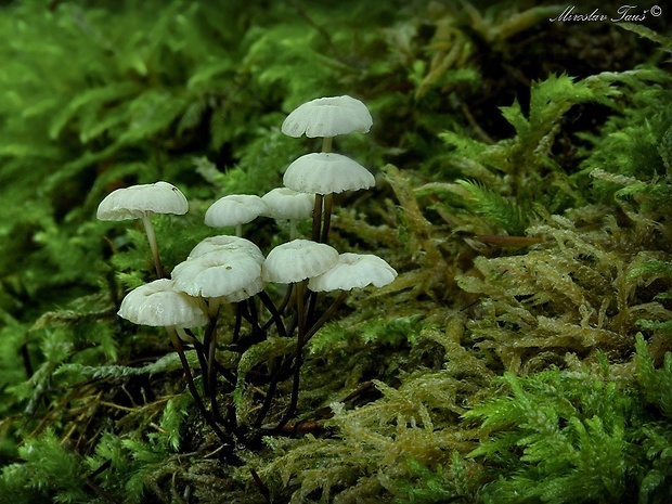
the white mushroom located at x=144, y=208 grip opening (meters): 0.011
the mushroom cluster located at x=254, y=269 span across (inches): 1.6
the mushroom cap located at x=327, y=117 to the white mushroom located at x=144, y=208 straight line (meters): 0.025
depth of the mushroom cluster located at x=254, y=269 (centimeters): 10.5
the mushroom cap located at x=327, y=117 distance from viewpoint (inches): 4.4
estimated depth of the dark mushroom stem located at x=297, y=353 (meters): 0.113
